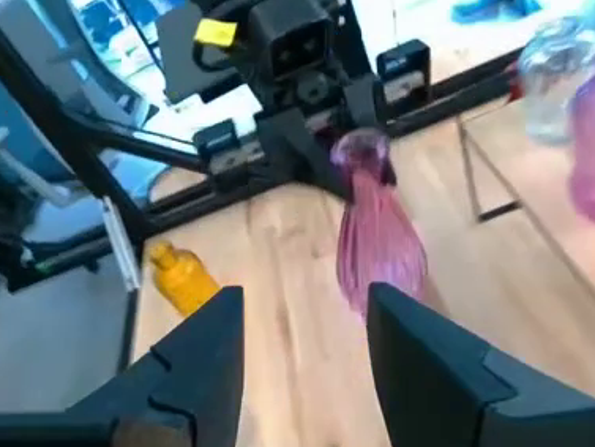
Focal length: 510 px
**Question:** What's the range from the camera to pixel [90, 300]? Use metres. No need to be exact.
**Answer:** 2.21 m.

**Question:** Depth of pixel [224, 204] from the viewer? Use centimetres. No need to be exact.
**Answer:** 84 cm.

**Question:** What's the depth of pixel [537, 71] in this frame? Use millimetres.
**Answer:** 445 mm.

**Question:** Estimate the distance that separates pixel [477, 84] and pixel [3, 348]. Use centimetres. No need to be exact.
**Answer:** 224 cm.

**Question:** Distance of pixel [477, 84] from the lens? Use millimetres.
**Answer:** 798 mm.

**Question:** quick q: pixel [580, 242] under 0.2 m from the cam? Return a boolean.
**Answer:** False

